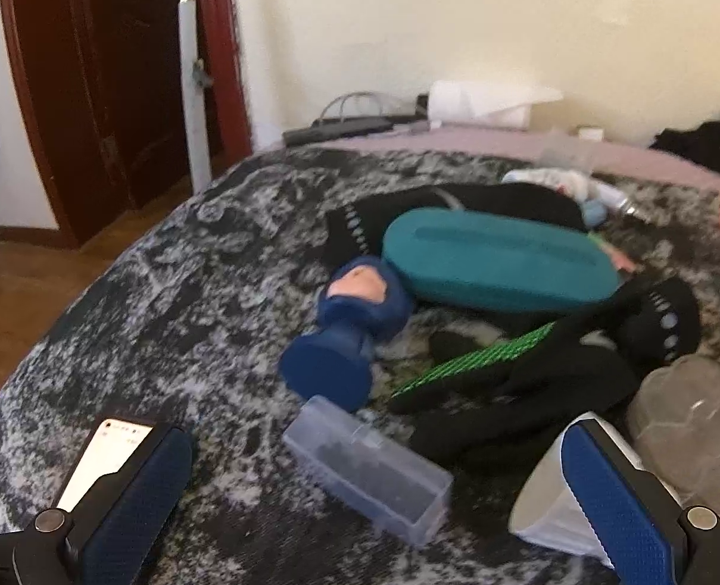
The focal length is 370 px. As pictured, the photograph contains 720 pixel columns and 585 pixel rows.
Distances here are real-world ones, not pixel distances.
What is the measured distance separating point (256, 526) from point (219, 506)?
2.2cm

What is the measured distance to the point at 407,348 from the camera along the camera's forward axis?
25.4 cm

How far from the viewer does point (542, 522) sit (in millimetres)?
129

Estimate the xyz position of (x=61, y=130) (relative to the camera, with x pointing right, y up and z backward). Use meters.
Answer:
(-1.037, 0.554, -1.079)

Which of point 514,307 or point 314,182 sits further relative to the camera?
point 314,182

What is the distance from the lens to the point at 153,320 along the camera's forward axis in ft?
0.94

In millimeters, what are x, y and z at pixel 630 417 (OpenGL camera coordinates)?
(149, -69, -186)

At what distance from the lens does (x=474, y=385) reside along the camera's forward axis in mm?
213

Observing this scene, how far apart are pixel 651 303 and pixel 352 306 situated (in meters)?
0.18

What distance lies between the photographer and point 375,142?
22.36 inches

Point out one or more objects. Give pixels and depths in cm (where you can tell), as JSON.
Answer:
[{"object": "teal case", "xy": [498, 265], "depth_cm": 25.1}, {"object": "clear rectangular case", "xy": [367, 479]}, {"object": "grey mottled cover", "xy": [212, 307], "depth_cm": 29.6}, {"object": "white paper cup", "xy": [552, 503], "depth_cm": 12.8}, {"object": "blue figurine", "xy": [349, 325], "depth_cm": 22.5}, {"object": "phone", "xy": [105, 450], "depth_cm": 18.8}]

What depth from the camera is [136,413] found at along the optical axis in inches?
8.59

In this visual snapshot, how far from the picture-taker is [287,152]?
0.56 m

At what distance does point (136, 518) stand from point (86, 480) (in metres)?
0.14

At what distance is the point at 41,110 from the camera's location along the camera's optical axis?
986 millimetres

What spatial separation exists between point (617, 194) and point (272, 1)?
0.65m

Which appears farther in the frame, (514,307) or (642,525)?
(514,307)
